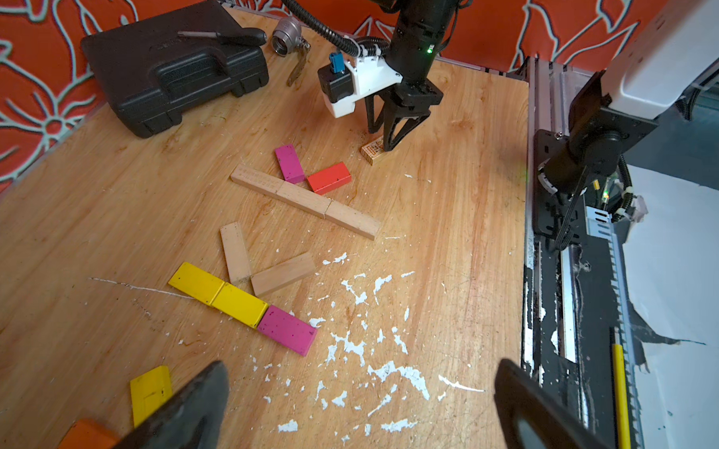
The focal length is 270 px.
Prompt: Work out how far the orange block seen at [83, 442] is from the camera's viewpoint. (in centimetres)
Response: Depth: 25.2 centimetres.

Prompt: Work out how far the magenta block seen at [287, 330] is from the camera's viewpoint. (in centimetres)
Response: Depth: 29.9 centimetres.

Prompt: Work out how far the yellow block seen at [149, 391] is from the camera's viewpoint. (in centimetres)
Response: Depth: 27.1 centimetres.

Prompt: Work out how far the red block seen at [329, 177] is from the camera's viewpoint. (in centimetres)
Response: Depth: 39.5 centimetres.

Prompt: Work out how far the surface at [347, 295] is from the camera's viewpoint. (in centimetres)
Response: Depth: 33.4 centimetres.

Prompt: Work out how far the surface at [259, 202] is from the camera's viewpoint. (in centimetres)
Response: Depth: 38.8 centimetres.

